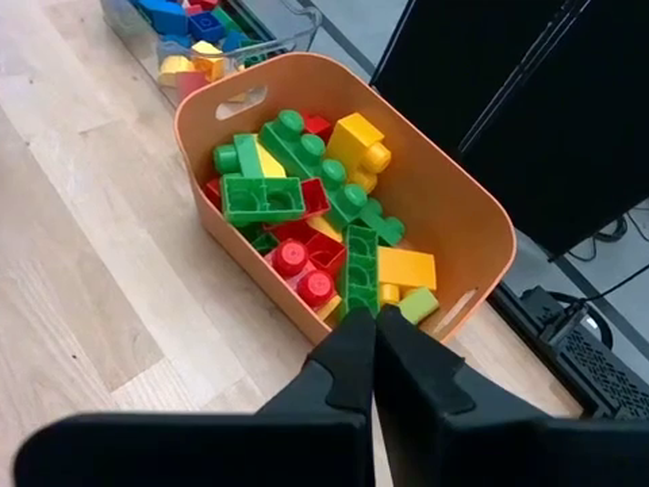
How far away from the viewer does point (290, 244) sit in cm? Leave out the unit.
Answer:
35.7
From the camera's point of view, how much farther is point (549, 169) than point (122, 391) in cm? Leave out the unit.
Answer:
109.1
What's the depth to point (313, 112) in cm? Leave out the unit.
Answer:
45.6
